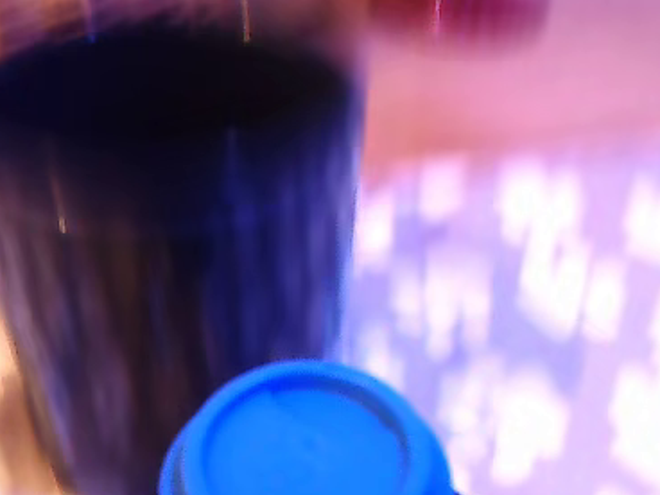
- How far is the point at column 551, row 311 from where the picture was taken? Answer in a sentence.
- Measured from the camera, the point at column 551, row 311 is 0.252m away.
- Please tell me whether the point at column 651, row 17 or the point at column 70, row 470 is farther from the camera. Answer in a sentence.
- Given the point at column 651, row 17 and the point at column 70, row 470, the farther one from the lens is the point at column 651, row 17.
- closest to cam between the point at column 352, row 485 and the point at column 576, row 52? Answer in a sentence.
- Checking the point at column 352, row 485 against the point at column 576, row 52, the one with less depth is the point at column 352, row 485.
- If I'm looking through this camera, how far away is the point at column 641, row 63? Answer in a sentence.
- From the viewpoint of this photo, the point at column 641, row 63 is 0.396m away.
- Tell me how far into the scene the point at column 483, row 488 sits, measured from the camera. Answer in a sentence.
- The point at column 483, row 488 appears at a camera distance of 0.200m.
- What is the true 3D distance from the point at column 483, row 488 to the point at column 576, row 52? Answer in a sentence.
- The actual distance between the point at column 483, row 488 and the point at column 576, row 52 is close to 0.266m.
